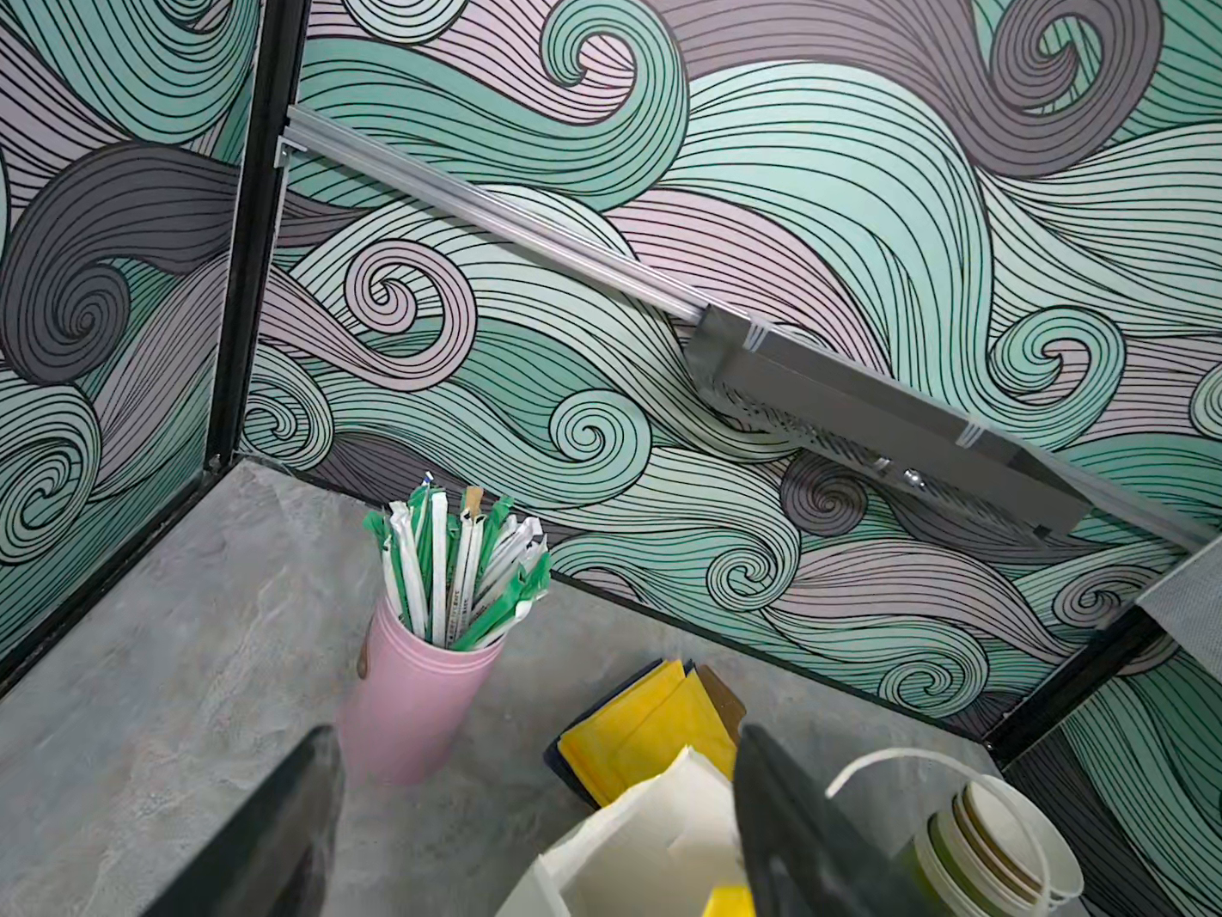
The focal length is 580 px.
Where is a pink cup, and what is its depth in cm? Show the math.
Position in the image: (403, 714)
Opposite edges: (358, 683), (461, 722)
Size in pixels = sqrt((461 - 358)^2 + (722 - 683)^2) = 110 px
True size: about 8.9 cm
Distance = focal length * true size / size in pixels = 580 * 8.9 / 110 = 46.9 cm
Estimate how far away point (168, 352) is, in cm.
58.8
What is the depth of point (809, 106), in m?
0.57
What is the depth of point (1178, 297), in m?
0.61
